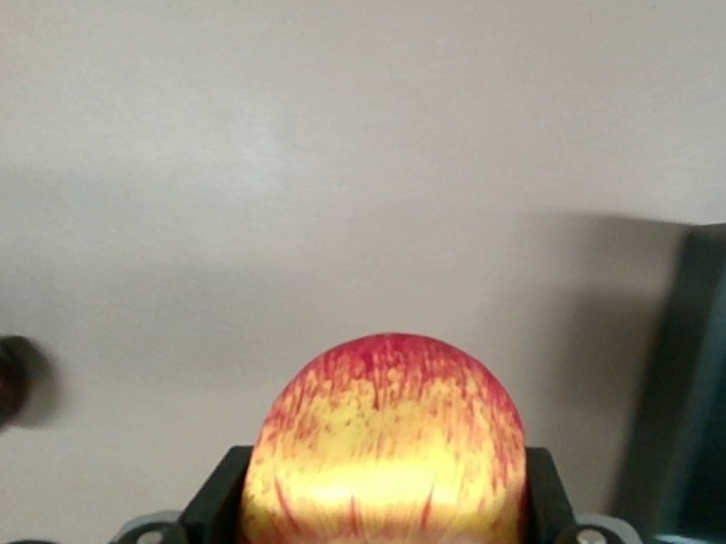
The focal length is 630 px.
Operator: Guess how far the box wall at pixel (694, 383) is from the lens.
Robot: 0.258 m
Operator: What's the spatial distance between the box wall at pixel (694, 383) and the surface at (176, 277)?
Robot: 0.296 m
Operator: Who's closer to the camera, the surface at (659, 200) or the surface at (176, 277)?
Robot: the surface at (659, 200)
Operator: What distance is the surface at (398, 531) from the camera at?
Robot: 0.117 m
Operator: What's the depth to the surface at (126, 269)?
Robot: 0.402 m
